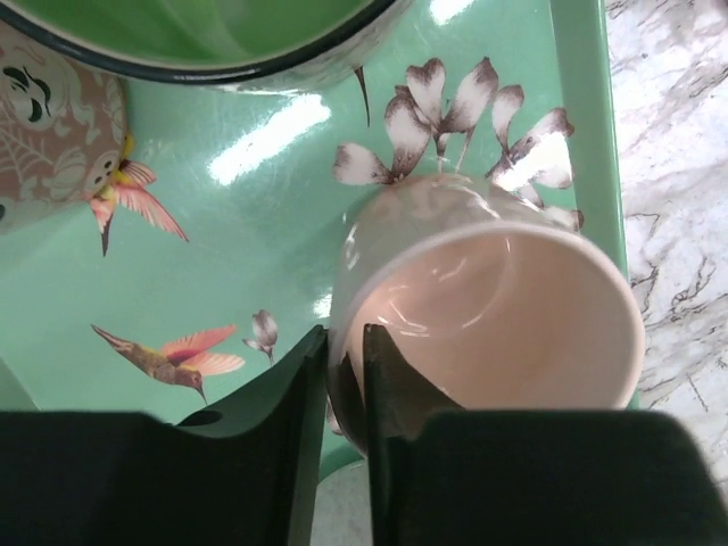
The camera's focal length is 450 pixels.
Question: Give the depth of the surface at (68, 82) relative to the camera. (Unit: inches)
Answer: 5.3 inches or so.

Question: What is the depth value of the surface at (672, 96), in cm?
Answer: Roughly 18.4 centimetres from the viewpoint.

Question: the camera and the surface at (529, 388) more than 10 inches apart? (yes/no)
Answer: No.

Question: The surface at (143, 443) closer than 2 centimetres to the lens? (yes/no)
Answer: No.

